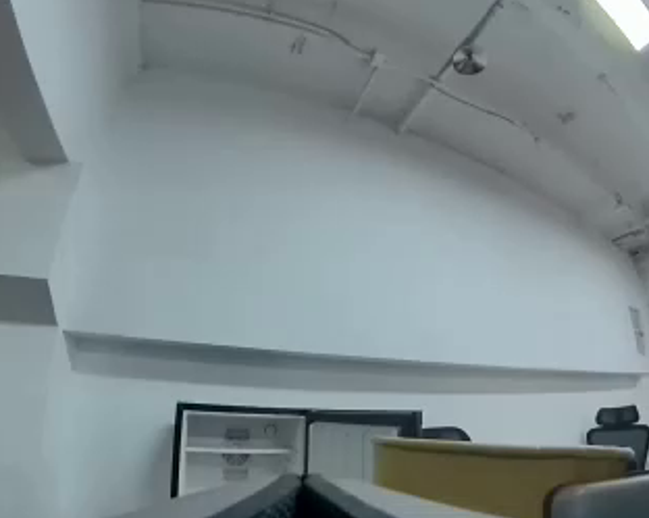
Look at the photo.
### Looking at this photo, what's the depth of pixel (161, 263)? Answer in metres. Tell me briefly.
Around 1.223m.

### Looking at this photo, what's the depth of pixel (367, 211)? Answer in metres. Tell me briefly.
Around 1.786m.

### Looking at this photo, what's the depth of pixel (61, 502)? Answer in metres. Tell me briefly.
Around 0.748m.

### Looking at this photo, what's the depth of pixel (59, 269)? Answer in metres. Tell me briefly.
Around 0.939m.

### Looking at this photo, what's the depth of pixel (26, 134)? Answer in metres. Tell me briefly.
Around 0.915m.

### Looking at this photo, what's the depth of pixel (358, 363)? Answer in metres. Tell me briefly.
Around 1.542m.

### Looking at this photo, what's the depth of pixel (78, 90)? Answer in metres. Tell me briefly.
Approximately 1.048m.

